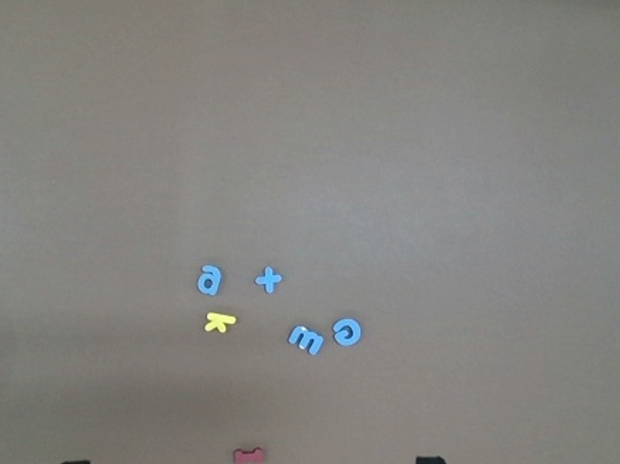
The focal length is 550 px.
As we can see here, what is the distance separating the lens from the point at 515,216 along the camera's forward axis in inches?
26.08

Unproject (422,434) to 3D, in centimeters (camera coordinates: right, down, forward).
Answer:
(13.3, 24.1, 64.2)

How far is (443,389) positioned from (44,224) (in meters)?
0.509

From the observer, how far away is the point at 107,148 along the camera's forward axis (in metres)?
0.641

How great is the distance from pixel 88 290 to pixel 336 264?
293 millimetres

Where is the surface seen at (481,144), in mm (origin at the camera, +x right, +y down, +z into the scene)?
(203, -103, 665)

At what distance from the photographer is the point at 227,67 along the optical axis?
654mm

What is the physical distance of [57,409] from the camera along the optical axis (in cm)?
62.0

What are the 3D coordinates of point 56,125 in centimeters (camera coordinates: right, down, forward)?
(-29.8, -12.5, 64.0)

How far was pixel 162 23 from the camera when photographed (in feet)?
2.142

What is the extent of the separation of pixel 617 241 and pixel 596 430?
22.8 centimetres

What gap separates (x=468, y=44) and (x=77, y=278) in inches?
21.19

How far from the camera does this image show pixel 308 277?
646 mm

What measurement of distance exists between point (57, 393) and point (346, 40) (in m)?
0.538

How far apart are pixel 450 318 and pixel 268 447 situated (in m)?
0.264

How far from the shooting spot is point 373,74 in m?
0.663

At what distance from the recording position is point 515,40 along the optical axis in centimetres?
67.3

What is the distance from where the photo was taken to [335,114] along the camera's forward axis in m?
0.658

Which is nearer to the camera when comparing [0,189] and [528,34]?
[0,189]
